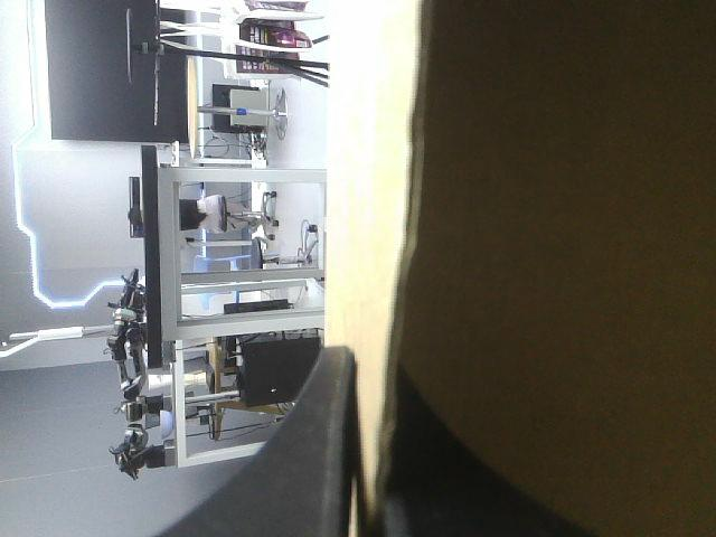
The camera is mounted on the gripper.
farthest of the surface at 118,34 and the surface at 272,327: the surface at 118,34
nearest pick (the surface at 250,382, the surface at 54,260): the surface at 250,382
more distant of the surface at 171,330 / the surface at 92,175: the surface at 92,175
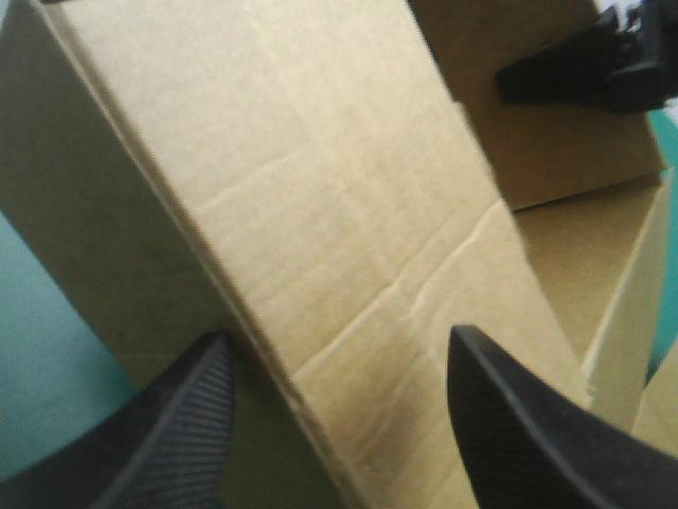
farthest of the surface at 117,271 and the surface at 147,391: the surface at 117,271
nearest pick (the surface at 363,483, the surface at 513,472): the surface at 513,472
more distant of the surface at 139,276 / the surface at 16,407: the surface at 16,407
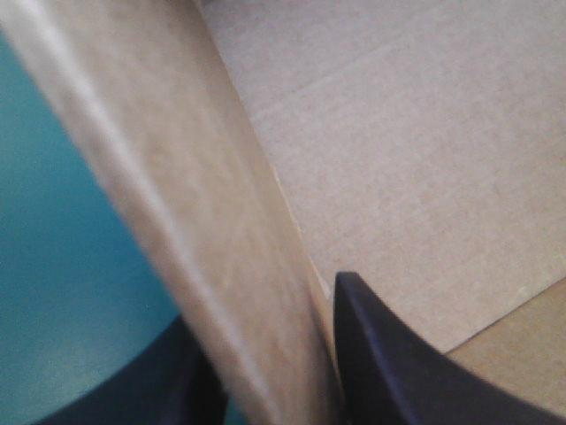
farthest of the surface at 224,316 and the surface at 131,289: the surface at 131,289
